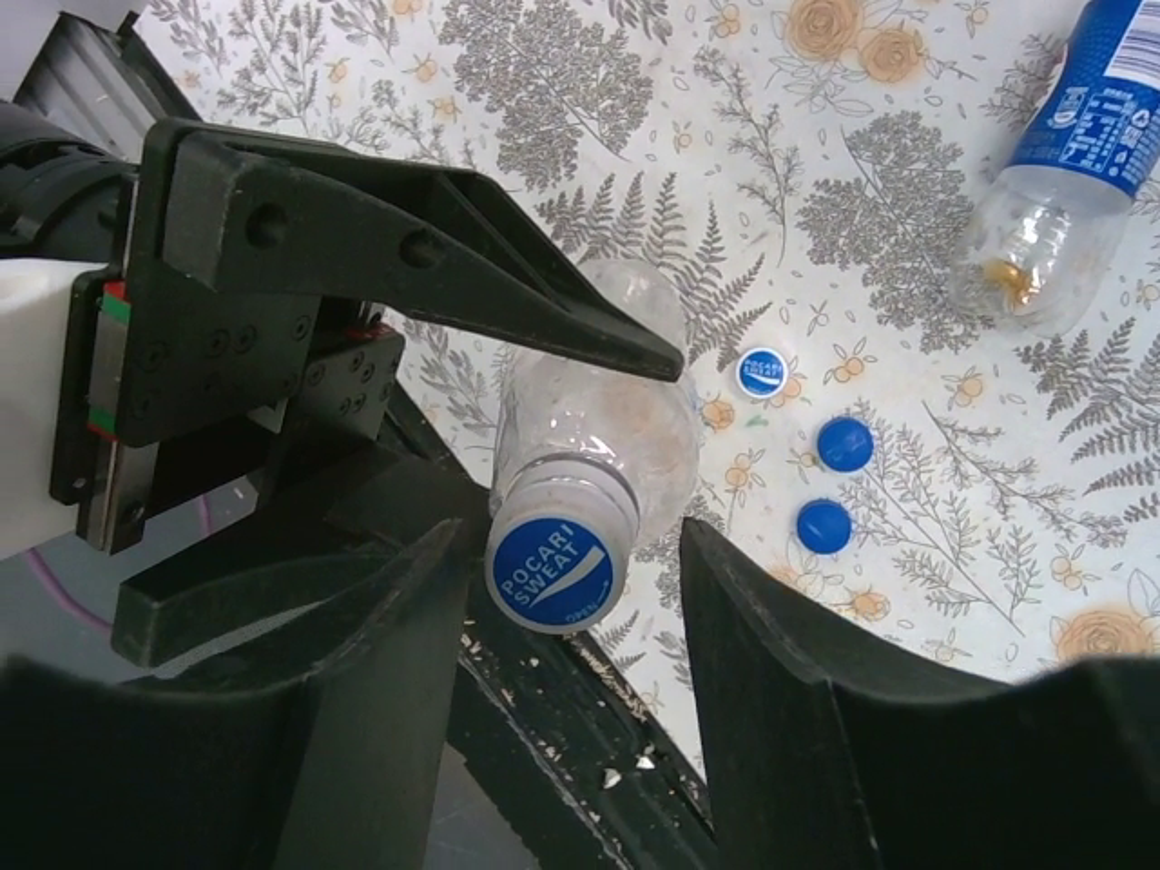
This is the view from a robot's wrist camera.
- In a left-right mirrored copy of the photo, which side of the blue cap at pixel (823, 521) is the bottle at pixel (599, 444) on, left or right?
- right
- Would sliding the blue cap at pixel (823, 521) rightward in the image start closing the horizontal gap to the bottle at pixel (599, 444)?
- no
